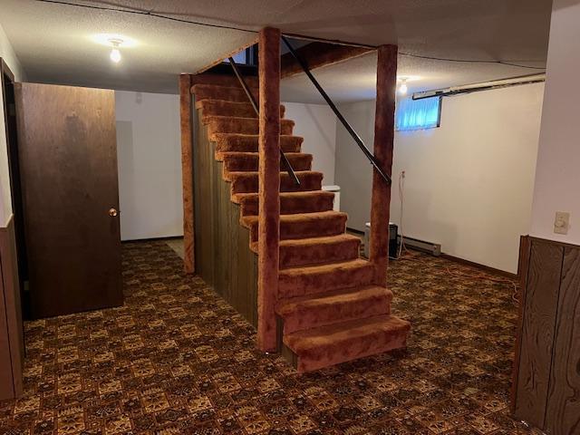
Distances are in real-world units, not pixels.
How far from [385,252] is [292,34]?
6.03ft

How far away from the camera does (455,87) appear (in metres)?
5.39

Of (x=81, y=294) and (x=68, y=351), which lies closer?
(x=68, y=351)

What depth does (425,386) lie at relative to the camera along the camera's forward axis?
8.96 ft

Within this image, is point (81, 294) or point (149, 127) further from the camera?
point (149, 127)

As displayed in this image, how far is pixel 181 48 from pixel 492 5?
228cm

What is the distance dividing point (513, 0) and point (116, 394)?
3.18 m

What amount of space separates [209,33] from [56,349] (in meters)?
2.53

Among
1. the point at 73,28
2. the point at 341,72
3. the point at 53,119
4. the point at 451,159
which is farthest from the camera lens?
the point at 451,159

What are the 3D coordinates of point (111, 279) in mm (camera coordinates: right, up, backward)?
(-1654, -574, -3949)

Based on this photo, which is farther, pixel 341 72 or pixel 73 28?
pixel 341 72

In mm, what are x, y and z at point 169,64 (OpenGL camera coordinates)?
(-1170, 1488, -4164)

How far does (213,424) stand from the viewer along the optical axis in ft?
7.58

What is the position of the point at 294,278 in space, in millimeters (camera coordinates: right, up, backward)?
(38, -460, -3217)

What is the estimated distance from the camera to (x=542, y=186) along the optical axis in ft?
7.11

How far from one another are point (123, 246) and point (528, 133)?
553 centimetres

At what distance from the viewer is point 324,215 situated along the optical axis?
3.83 metres

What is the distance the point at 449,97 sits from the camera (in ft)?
18.5

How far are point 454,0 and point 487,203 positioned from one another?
3451mm

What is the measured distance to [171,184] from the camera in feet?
22.5

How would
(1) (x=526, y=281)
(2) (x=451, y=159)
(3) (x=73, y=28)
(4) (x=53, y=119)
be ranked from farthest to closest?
(2) (x=451, y=159), (4) (x=53, y=119), (3) (x=73, y=28), (1) (x=526, y=281)

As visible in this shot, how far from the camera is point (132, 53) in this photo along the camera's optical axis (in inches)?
145

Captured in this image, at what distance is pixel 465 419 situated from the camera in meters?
2.40
